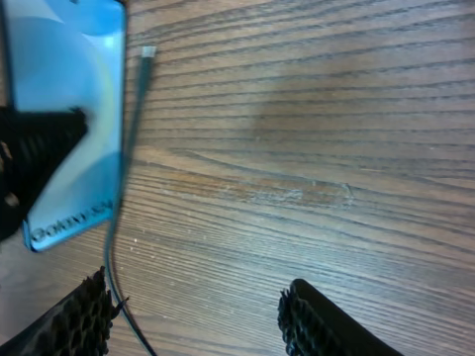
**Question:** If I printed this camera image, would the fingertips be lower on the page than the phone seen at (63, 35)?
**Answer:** yes

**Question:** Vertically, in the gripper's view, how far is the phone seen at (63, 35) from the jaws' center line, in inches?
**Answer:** up: 2.7

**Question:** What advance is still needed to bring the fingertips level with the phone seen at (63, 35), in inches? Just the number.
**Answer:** 4.8

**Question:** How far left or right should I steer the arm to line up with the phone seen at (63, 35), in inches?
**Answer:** left: 3.1

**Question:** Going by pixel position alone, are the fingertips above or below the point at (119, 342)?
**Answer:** above

